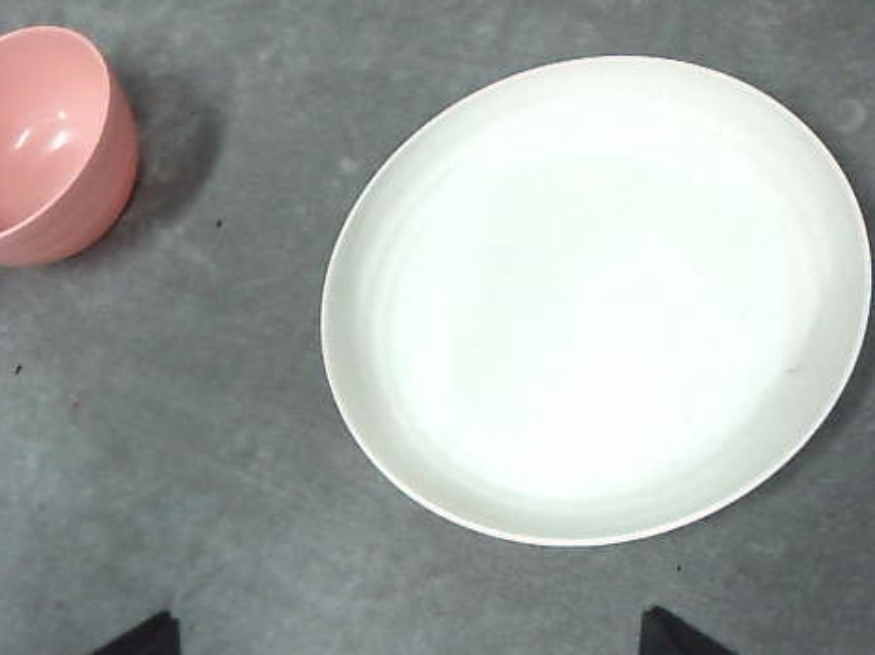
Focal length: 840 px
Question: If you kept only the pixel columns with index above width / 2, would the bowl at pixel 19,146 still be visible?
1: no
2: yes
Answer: 1

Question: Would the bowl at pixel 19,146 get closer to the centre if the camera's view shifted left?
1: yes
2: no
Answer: 1

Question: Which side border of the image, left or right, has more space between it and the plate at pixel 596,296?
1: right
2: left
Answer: 2

